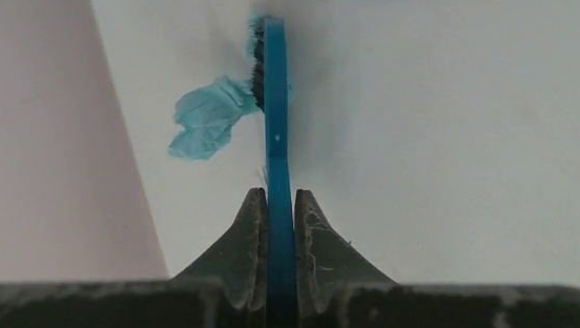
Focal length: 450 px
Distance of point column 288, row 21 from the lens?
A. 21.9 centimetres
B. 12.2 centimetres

A. 21.9 centimetres

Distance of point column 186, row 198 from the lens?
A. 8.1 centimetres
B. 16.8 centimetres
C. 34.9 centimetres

C. 34.9 centimetres

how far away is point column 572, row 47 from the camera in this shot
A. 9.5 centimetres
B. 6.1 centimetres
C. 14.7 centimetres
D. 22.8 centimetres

C. 14.7 centimetres

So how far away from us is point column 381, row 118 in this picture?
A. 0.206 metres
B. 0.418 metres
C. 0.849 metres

A. 0.206 metres

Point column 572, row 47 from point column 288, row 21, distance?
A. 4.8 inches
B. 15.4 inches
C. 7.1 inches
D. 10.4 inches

A. 4.8 inches

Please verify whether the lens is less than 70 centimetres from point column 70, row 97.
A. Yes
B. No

A. Yes

